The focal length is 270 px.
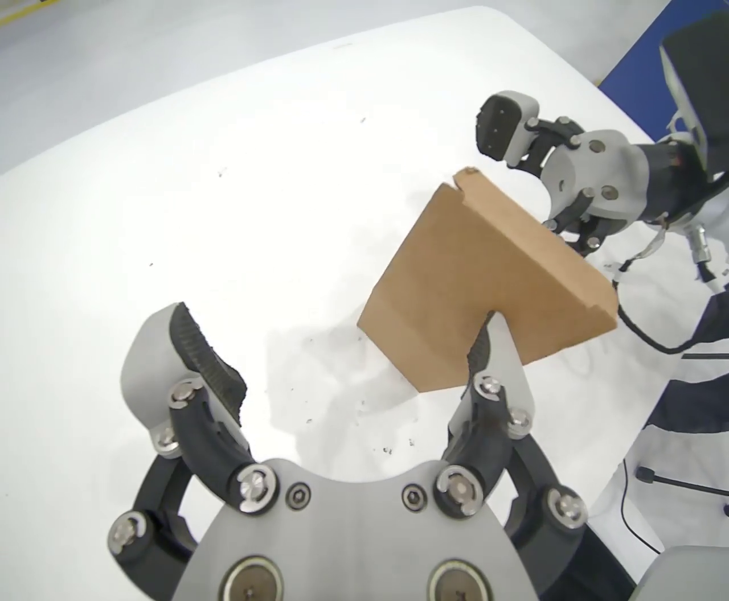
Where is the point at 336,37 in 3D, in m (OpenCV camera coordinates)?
(-0.095, -1.471, 1.407)

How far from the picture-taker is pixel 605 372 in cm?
26.2

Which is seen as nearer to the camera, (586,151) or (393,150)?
(586,151)

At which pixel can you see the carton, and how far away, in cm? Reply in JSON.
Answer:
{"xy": [489, 284], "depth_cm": 11.7}

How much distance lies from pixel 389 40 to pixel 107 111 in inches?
55.12

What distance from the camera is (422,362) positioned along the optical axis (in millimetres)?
195

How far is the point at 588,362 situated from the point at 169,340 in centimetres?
34.7

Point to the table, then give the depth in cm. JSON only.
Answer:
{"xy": [171, 171], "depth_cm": 26.1}

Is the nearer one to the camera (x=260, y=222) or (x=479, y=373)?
(x=479, y=373)

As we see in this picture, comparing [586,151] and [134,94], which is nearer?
[586,151]

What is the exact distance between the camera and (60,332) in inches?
8.00

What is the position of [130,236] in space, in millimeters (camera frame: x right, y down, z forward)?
(-200, -63, 235)

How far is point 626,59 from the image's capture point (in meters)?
0.83

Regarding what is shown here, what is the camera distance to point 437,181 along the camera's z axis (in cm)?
30.7

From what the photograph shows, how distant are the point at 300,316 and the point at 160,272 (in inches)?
5.01

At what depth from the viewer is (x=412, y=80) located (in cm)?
35.5

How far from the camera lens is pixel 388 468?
0.21m

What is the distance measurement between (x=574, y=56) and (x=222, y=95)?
268.1cm

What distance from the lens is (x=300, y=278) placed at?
0.25m
